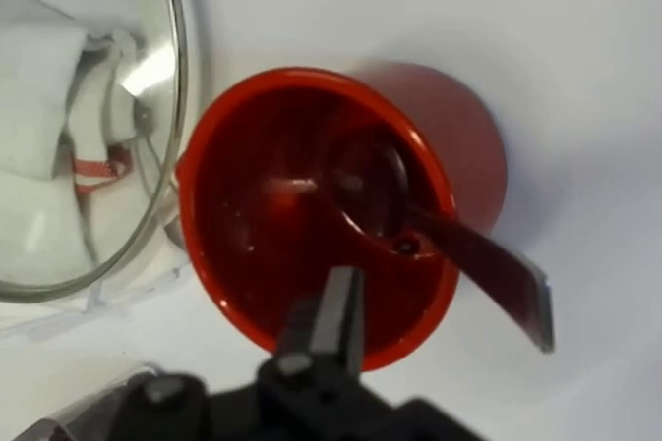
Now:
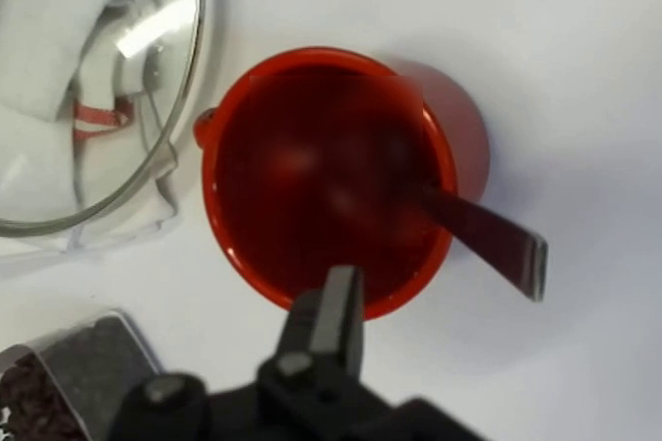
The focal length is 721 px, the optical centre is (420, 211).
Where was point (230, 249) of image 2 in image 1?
[226, 301]
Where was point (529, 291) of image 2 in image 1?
[535, 328]
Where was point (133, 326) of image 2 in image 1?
hidden
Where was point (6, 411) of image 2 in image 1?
out of view
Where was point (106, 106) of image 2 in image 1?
[99, 157]
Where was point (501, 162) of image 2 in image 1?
[520, 162]
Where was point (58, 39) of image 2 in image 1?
[40, 93]
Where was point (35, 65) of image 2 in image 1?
[22, 123]
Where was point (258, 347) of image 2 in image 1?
hidden
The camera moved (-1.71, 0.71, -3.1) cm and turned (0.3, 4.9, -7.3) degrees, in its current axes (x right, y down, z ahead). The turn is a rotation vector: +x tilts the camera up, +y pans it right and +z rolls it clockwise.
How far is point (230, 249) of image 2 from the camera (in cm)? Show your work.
In image 1: (226, 301)
Lens distortion: small
Corrected for the turn = (226, 301) rotated by (-0.3, -4.9, 7.3) degrees = (148, 277)
Parallax in x = 148 - 230 = -82 px
Pixels from centre = 148 - 420 = -272 px
Depth = (focal length * move right - pixels from centre * move ahead) / parallax = (721 * (-1.71) - (-272) * (-3.1)) / (-82) = (-1232.91 - 843.2) / (-82) = -2076.11 / (-82) = 25.3 cm
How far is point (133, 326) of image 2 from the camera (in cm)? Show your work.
In image 1: hidden, so can't triangulate
Depth ≈ 38.0 cm
